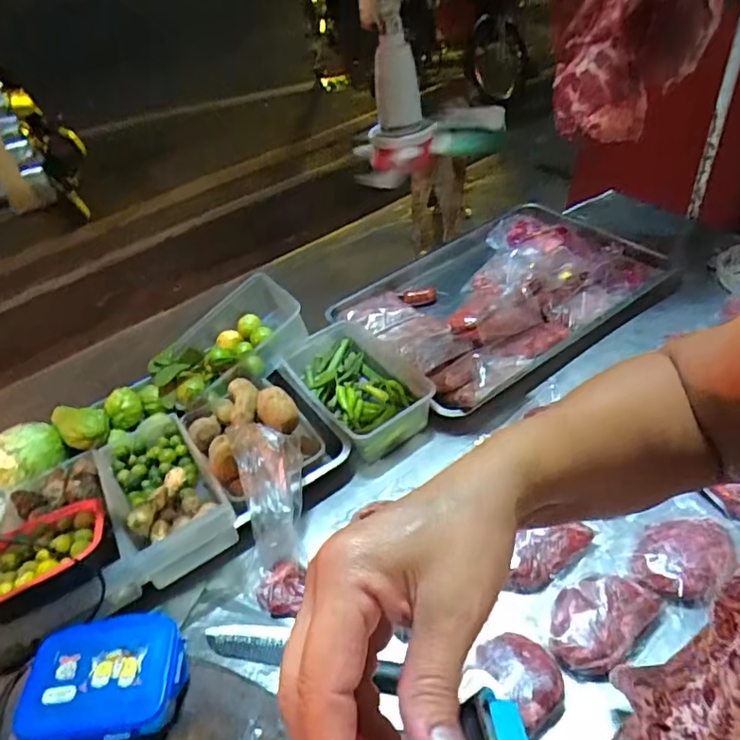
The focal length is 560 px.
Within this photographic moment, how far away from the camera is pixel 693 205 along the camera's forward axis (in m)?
1.208

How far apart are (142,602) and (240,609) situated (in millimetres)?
123

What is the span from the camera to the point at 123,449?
0.843 metres

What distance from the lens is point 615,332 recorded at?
0.956 metres

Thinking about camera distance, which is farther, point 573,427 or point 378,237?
point 378,237

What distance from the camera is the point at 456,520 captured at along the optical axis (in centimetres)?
22.3

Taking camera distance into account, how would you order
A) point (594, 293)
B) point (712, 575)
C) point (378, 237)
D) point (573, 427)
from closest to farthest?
point (573, 427) < point (712, 575) < point (594, 293) < point (378, 237)

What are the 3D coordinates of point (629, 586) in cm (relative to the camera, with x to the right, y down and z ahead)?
(29.6, 24.7, 63.4)

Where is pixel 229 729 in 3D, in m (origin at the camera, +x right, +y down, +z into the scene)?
(-0.131, 0.335, 0.519)

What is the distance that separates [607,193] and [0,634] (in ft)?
4.536

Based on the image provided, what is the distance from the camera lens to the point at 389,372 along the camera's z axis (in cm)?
93.3

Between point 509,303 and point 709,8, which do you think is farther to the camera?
point 509,303

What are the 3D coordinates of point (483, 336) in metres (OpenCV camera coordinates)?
(0.192, -0.057, 0.943)

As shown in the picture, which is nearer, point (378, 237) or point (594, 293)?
point (594, 293)

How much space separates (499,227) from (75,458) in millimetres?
931

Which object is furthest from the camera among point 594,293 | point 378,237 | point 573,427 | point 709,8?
point 378,237

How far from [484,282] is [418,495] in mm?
882

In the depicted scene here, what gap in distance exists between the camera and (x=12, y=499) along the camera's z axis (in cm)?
78.6

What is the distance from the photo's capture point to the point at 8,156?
515 millimetres

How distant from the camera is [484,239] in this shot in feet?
3.909

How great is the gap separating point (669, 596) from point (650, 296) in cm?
57.2

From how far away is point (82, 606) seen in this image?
24.26 inches

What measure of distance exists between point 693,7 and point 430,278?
1.937ft
